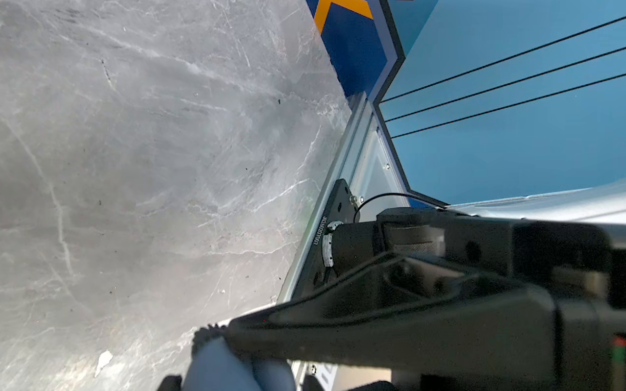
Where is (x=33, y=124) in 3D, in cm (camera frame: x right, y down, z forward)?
(-15.4, -3.7, 15.5)

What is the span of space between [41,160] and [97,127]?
1.61 inches

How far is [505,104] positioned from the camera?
0.60 metres

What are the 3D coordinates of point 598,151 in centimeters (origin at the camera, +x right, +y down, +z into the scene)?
(42.1, -6.1, 61.2)

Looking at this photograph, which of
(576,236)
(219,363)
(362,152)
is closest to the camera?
(219,363)

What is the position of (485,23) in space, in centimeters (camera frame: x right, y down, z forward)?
(23.1, -22.4, 53.1)

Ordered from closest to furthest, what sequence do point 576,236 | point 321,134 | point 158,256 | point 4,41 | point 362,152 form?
point 576,236 → point 4,41 → point 158,256 → point 321,134 → point 362,152

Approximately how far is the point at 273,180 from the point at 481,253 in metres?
0.24

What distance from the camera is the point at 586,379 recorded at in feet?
0.31

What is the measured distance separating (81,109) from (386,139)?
0.58 metres

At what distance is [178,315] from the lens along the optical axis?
22.2 centimetres

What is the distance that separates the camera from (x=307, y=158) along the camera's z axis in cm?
42.0

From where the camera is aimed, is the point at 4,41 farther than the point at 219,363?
Yes

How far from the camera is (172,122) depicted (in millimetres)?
241

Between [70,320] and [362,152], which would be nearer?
[70,320]

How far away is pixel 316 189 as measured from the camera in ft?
1.41

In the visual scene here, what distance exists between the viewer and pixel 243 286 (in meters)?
0.29

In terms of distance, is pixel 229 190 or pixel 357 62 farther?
pixel 357 62

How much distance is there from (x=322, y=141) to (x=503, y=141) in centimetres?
34.5

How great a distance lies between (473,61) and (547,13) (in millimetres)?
89

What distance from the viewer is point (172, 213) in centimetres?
23.0

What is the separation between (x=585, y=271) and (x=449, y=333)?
0.04m

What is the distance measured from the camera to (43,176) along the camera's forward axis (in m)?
0.16
